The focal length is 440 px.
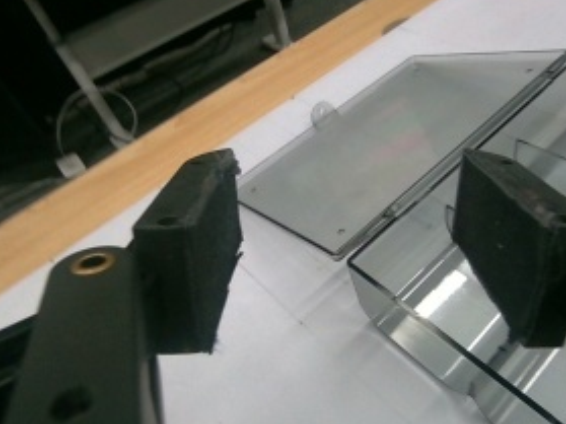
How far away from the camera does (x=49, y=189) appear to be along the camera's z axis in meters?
1.54

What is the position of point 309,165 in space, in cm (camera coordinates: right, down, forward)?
(1.8, -3.0, 28.4)

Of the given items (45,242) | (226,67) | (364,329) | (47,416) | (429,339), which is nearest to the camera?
(47,416)

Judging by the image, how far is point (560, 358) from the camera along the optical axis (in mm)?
167

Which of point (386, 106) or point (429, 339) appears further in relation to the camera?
point (386, 106)

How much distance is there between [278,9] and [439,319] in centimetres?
169.3

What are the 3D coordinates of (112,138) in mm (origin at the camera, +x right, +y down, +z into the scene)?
(-580, -251, 1576)

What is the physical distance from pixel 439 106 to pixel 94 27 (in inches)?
55.34

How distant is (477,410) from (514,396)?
0.04 metres

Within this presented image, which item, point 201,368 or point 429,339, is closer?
point 429,339

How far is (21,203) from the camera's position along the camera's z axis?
1.53 metres

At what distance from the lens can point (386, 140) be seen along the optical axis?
11.07 inches

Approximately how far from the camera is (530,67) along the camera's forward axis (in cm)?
29.4

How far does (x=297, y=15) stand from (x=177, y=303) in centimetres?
212.3

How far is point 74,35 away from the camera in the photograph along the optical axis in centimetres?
138.5

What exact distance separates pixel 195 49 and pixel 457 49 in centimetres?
182.3

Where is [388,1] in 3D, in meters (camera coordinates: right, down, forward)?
(0.111, -0.222, 0.453)

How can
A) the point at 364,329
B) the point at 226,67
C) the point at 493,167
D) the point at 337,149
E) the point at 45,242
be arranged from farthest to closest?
1. the point at 226,67
2. the point at 45,242
3. the point at 337,149
4. the point at 364,329
5. the point at 493,167

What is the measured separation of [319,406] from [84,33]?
1.50 metres

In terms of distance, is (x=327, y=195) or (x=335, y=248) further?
(x=327, y=195)

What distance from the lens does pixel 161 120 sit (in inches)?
65.45

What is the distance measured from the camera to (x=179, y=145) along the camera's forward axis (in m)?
0.37

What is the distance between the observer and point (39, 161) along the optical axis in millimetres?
1532
